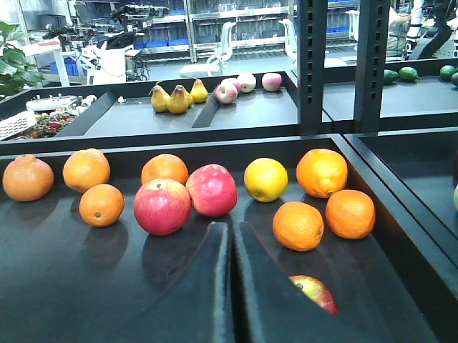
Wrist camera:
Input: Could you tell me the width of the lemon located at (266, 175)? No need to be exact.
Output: Around 8cm across.
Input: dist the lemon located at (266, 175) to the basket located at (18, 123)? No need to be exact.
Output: 94cm
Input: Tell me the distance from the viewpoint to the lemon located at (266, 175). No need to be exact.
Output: 64cm or so.
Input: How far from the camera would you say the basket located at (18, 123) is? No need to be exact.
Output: Looks like 118cm.
